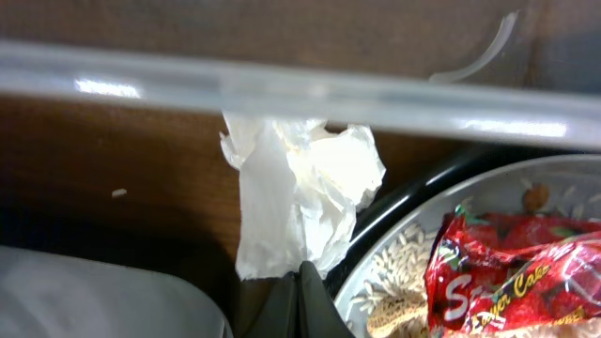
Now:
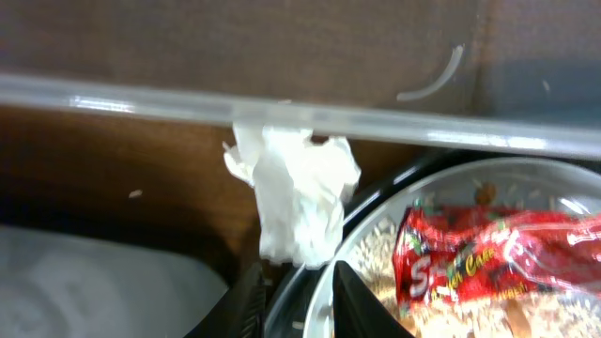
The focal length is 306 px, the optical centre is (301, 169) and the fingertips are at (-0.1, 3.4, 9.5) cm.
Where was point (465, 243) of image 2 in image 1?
[517, 259]
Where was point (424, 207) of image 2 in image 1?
[466, 214]
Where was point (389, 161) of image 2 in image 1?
[421, 158]
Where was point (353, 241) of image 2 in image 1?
[376, 251]
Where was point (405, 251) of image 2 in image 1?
[439, 266]
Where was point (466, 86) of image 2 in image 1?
[517, 65]
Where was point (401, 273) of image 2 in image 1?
[434, 292]
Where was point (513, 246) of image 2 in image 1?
[572, 261]
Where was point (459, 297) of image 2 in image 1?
[505, 323]
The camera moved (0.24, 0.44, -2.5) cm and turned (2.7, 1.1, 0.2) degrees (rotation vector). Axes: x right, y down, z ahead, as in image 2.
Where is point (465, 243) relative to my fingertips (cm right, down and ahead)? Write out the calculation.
Match in image 1: (517, 259)
Lens distortion: small
Without the rotation = (517, 259) rotated by (-2.7, -1.1, -0.2) degrees = (512, 273)
Parallax in x = 512 - 465 = 47 px
Pixels from centre = 512 - 301 = 211 px
Depth = (focal length · move right - pixels from centre · move ahead) / parallax = (306 · 0.24 - 211 · (-2.5)) / 47 = (73.44 - (-527.5)) / 47 = 600.94 / 47 = 12.8 cm
Right of the camera = (x - centre x) · depth / focal length = (465 - 301) · 12.8 / 306 = 6.9 cm
Down from the camera = (y - centre y) · depth / focal length = (243 - 169) · 12.8 / 306 = 3.1 cm
From the fingertips = (right, down, depth) - fingertips = (6.9, 3.1, 12.8) - (-0.1, 3.4, 9.5) = (7.0, -0.3, 3.3) cm
Would the fingertips close on that exact spot? no
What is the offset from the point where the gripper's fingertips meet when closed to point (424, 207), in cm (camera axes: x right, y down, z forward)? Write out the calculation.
Match in image 1: (466, 214)
Lens distortion: small
Without the rotation = (466, 214) rotated by (-2.7, -1.1, -0.2) degrees = (460, 228)
Parallax in x = 460 - 424 = 36 px
Pixels from centre = 460 - 301 = 159 px
Depth = (focal length · move right - pixels from centre · move ahead) / parallax = (306 · 0.24 - 159 · (-2.5)) / 36 = (73.44 - (-397.5)) / 36 = 470.94 / 36 = 13.1 cm
Right of the camera = (x - centre x) · depth / focal length = (424 - 301) · 13.1 / 306 = 5.3 cm
Down from the camera = (y - centre y) · depth / focal length = (207 - 169) · 13.1 / 306 = 1.6 cm
From the fingertips = (right, down, depth) - fingertips = (5.3, 1.6, 13.1) - (-0.1, 3.4, 9.5) = (5.4, -1.8, 3.6) cm
Would the fingertips close on that exact spot? no
